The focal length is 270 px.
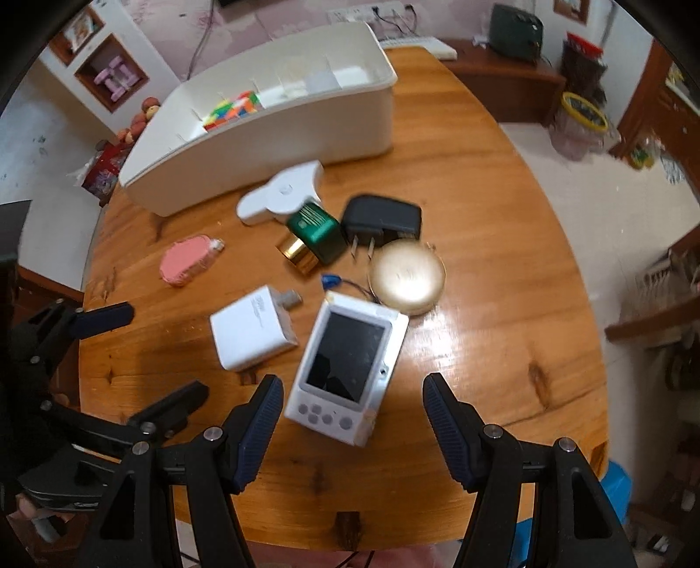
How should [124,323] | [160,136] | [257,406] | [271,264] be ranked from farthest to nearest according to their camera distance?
1. [160,136]
2. [271,264]
3. [124,323]
4. [257,406]

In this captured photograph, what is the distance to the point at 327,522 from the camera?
0.509 ft

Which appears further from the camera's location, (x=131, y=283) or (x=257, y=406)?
(x=131, y=283)

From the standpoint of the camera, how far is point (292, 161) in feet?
0.711

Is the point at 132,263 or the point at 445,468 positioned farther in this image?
the point at 132,263

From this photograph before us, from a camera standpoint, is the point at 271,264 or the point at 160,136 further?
the point at 160,136

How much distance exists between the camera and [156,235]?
0.862 ft

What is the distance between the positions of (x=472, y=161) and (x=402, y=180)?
7.3 centimetres

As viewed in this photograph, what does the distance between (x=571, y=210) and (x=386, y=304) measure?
1.168m

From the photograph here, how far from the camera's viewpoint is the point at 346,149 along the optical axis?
20.9 centimetres

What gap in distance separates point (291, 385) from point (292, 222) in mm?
116

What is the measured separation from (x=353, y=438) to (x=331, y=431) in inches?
0.55

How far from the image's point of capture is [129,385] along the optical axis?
0.714 ft

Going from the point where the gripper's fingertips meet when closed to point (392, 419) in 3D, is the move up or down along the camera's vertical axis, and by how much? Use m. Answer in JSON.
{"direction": "down", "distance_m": 0.038}

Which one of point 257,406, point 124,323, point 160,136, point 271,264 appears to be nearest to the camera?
point 257,406

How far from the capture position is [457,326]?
176mm

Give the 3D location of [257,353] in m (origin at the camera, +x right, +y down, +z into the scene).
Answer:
(-0.065, 0.030, 0.171)

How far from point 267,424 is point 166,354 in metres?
0.197

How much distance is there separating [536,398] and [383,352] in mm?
118

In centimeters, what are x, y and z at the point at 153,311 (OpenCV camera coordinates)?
(-21.6, 0.3, 23.2)

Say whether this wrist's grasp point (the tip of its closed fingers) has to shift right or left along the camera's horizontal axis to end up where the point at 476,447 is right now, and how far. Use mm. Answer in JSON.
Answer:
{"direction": "right", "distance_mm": 36}

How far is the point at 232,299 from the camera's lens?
215 mm

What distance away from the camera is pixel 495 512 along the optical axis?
1.69 inches

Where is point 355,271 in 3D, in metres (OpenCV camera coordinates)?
(0.001, -0.027, 0.200)

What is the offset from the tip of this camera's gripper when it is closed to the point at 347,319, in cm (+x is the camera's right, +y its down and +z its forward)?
(-0.5, -3.0, 3.7)

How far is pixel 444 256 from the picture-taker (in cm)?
19.0

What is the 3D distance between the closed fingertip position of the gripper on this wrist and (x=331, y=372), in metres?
0.034
